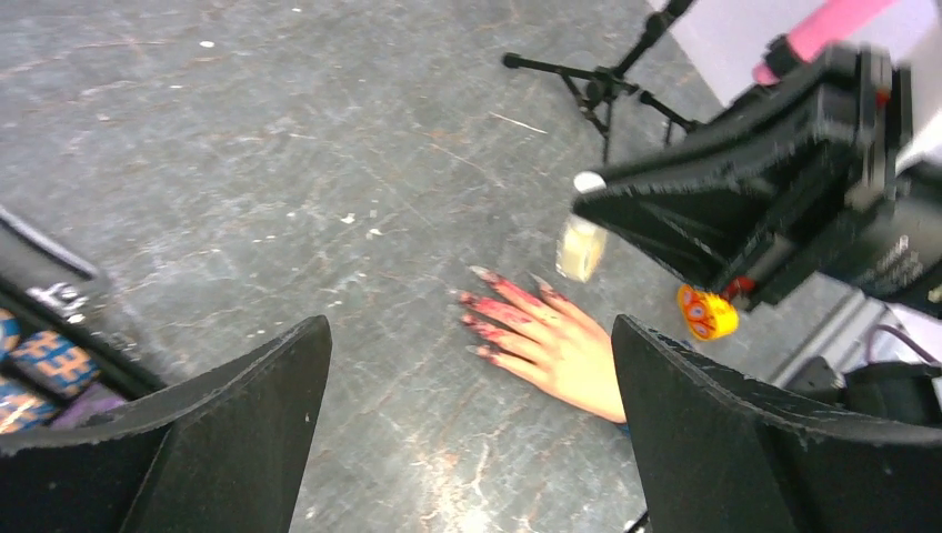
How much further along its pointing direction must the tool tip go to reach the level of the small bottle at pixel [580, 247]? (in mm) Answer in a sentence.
Along the tool axis, the small bottle at pixel [580, 247] sits beyond the tool tip by 105 millimeters.
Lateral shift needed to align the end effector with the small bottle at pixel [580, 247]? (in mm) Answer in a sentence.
With respect to the gripper tips, the lateral displacement of the small bottle at pixel [580, 247] is 62 millimeters right.
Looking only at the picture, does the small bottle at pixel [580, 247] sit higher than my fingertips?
Yes.
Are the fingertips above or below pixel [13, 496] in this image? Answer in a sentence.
In the image, the fingertips are above pixel [13, 496].
